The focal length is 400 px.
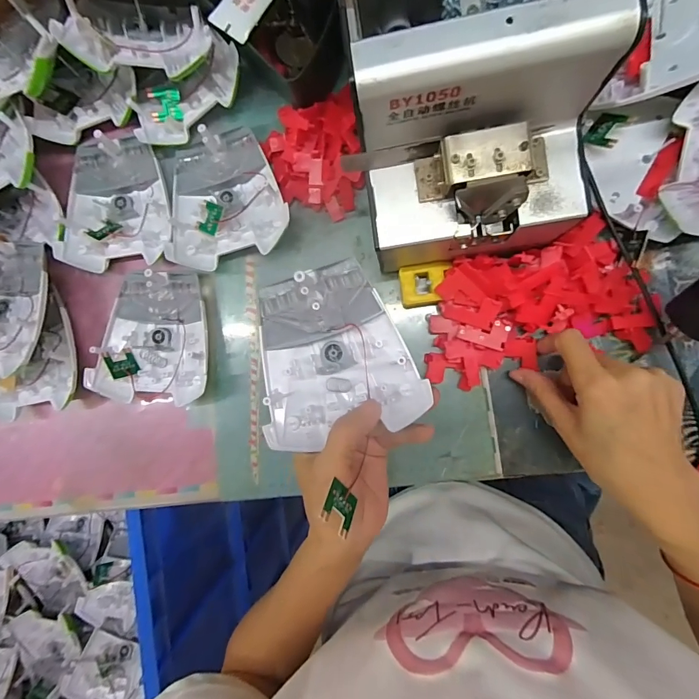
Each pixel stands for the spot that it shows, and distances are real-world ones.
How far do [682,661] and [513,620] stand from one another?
0.091m

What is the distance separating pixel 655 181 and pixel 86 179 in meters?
0.444

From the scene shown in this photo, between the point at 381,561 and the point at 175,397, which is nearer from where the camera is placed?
the point at 175,397

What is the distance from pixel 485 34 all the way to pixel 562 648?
0.315 metres

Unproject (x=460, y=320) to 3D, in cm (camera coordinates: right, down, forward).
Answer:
(8.3, -2.2, 30.3)

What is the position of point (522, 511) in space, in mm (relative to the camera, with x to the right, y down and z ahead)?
(172, 161, 401)

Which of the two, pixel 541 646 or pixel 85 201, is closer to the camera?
pixel 541 646

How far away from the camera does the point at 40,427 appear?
0.361 metres

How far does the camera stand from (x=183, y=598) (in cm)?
48.7

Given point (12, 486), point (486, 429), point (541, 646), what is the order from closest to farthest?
point (541, 646) → point (486, 429) → point (12, 486)

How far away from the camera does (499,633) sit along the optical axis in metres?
0.235

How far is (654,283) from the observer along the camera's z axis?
30.0 centimetres

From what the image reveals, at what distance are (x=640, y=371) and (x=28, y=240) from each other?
47.0 centimetres

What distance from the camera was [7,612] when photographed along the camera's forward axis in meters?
0.474

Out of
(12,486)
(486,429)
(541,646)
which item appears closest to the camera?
(541,646)

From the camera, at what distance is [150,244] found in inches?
13.25

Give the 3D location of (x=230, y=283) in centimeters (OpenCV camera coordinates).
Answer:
(-10.1, -5.6, 34.1)

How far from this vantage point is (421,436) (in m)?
0.254

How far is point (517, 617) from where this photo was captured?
247 millimetres

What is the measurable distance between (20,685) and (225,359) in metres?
0.505

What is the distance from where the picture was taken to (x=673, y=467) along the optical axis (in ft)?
0.799

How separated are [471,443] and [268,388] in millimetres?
168
